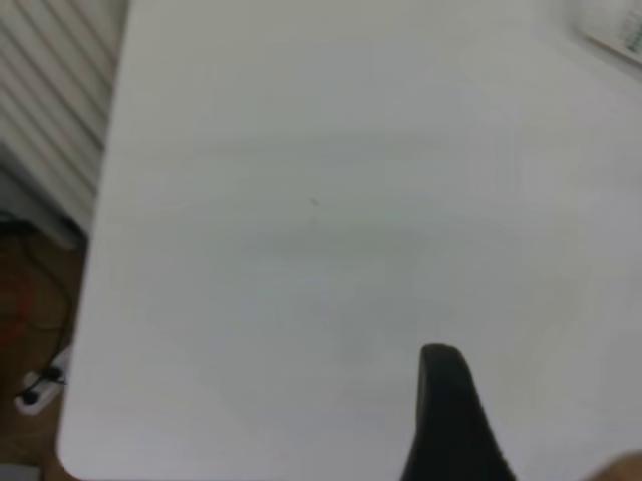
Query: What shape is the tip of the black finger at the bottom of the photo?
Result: It is rounded.
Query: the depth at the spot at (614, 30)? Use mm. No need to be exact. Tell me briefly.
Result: It's about 574 millimetres away.
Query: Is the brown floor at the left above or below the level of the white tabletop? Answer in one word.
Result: Below
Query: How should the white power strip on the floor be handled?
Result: Keep it dry and hold it by its casing rather than pulling on the cable.
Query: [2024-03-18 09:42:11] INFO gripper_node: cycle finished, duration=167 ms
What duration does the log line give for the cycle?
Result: 167 ms
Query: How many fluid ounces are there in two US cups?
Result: There are 16 US fluid ounces in two US cups.
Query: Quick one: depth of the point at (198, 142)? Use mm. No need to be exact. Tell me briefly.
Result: 617 millimetres.
